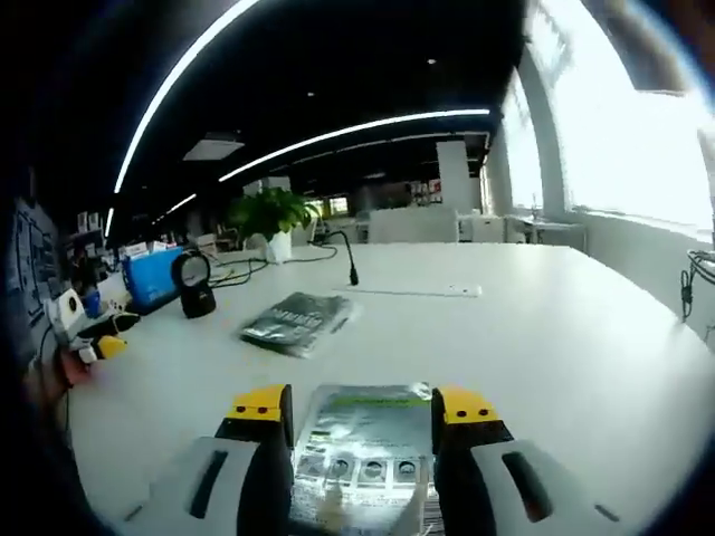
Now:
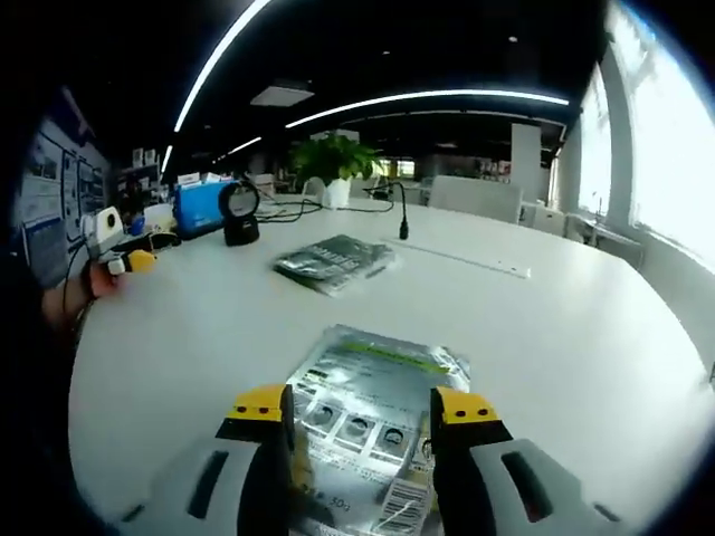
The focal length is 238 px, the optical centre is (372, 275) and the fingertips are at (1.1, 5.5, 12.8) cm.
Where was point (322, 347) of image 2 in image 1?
[315, 409]
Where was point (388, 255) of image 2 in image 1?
[346, 305]
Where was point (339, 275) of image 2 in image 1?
[306, 335]
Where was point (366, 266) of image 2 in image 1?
[329, 321]
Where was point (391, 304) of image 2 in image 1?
[363, 354]
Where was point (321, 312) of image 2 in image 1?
[300, 375]
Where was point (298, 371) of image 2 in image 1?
[302, 435]
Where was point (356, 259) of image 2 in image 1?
[318, 316]
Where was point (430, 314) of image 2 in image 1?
[401, 355]
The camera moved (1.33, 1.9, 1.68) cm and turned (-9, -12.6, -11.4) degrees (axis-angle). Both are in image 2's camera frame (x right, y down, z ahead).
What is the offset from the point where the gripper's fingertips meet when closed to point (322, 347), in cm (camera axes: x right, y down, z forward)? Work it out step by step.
In image 1: (315, 409)
Lens distortion: too large to triangulate
Depth ~ 18.1 cm
Right of the camera ~ -4.0 cm
Down from the camera ~ 5.8 cm
Offset = (right, down, depth) - fingertips = (-4.0, 5.8, 18.1) - (1.1, 5.5, 12.8) = (-5.1, 0.3, 5.3) cm
Is that point where the fingertips would close? no
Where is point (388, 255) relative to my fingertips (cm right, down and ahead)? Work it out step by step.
In image 1: (346, 305)
Lens distortion: too large to triangulate
Depth ~ 35.5 cm
Right of the camera = (x - centre x) * depth / focal length = (388 - 372) * 35.5 / 238 = 2.4 cm
Down from the camera = (y - centre y) * depth / focal length = (255 - 275) * 35.5 / 238 = -3.0 cm
Offset = (right, down, depth) - fingertips = (2.4, -3.0, 35.5) - (1.1, 5.5, 12.8) = (1.3, -8.5, 22.7) cm
Is that point where the fingertips would close? no
